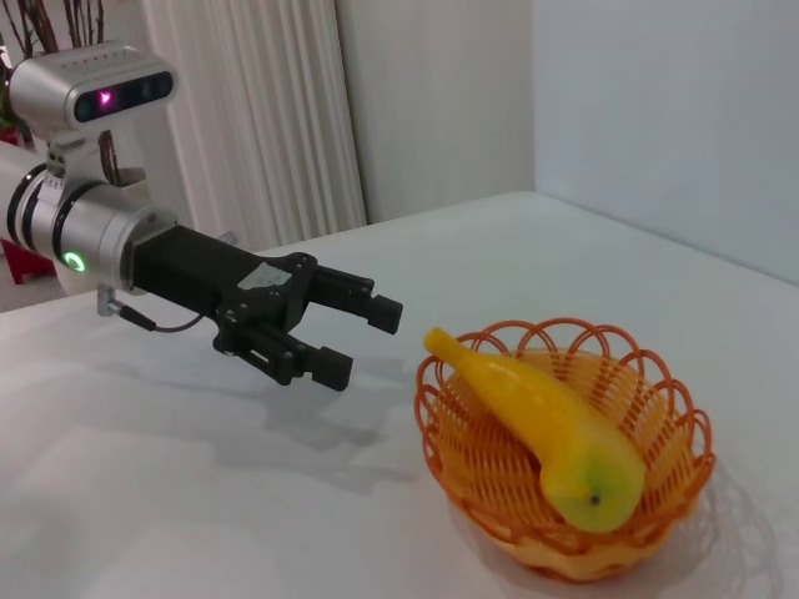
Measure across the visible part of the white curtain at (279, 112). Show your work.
Actual size ≈ 35.1 cm
Edge pixels: (171, 129), (347, 103)
Apparent size = sqrt((347 - 171)^2 + (129 - 103)^2) = 178 px
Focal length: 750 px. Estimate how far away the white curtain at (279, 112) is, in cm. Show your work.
Depth = focal length * actual size / apparent size = 750 * 35.1 / 178 = 147.9 cm
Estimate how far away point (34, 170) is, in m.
0.456
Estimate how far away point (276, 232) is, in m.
1.541
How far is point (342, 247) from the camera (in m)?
0.743
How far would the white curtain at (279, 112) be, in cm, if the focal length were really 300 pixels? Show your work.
Depth = focal length * actual size / apparent size = 300 * 35.1 / 178 = 59.2 cm
